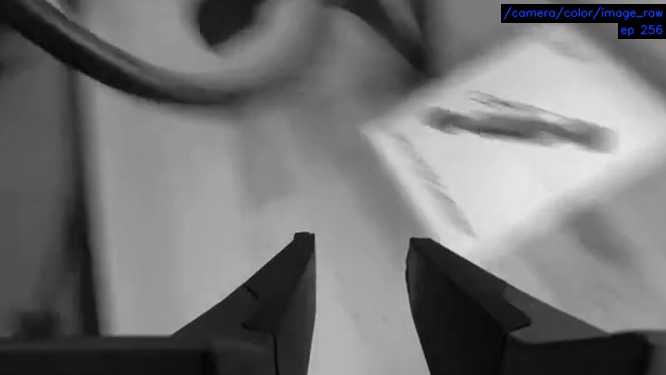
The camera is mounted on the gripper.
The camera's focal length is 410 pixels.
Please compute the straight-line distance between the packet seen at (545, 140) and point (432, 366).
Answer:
Roughly 0.156 meters.
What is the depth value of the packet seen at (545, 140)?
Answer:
It's 0.202 meters away.
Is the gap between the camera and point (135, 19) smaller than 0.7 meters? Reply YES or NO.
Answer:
YES
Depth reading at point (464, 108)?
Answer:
0.224 meters.
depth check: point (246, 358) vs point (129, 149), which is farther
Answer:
Point (129, 149) is further away.
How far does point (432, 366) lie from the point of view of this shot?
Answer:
Close to 0.087 meters.
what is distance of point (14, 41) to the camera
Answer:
That's 0.425 meters.
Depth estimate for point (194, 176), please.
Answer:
I'd say 0.264 meters.
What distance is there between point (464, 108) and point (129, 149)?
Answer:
I'd say 0.235 meters.
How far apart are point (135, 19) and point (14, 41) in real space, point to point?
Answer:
Somewhere around 0.172 meters.
